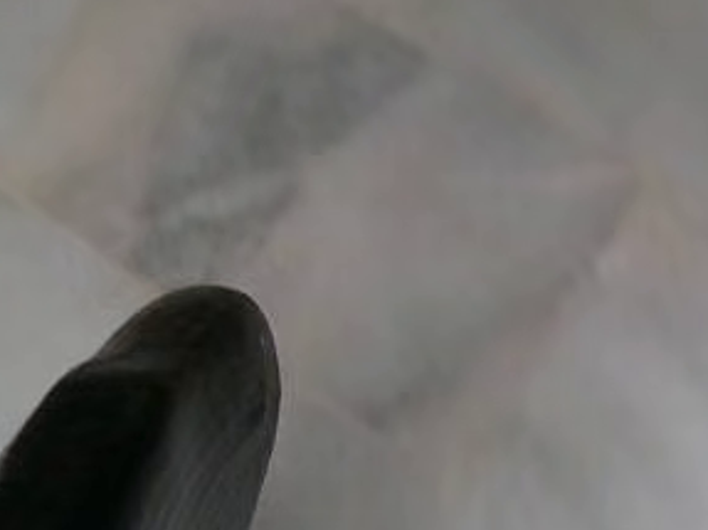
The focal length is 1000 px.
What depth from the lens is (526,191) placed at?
688 mm

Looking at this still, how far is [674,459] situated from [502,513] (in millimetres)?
118

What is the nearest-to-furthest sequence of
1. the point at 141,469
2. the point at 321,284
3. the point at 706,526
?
1. the point at 141,469
2. the point at 706,526
3. the point at 321,284

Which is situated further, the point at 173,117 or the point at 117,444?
the point at 173,117

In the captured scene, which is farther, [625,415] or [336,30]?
[336,30]

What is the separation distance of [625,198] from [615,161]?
0.092ft

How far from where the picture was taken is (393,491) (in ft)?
2.192

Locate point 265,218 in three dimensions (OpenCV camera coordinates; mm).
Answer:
(-63, -33, 735)

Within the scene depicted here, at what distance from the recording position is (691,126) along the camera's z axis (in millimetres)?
675

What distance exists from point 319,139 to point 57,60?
24.3 cm

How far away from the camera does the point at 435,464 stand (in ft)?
2.182

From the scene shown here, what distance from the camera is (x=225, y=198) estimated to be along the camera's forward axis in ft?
2.458

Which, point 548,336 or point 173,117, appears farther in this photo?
point 173,117

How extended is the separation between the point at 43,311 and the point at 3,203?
3.98 inches

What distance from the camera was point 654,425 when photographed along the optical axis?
63.5 centimetres

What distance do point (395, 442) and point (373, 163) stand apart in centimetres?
20.0

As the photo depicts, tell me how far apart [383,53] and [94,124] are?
0.776ft

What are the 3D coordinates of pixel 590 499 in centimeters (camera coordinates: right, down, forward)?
(15.5, 15.4, 63.6)

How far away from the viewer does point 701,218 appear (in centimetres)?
65.4

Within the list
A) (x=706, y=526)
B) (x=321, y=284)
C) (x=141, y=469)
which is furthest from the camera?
(x=321, y=284)

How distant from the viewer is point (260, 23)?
2.601 ft

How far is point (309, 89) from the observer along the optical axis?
75.8 cm

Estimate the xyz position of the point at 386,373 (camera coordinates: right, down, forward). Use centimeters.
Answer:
(2.3, 7.5, 68.5)
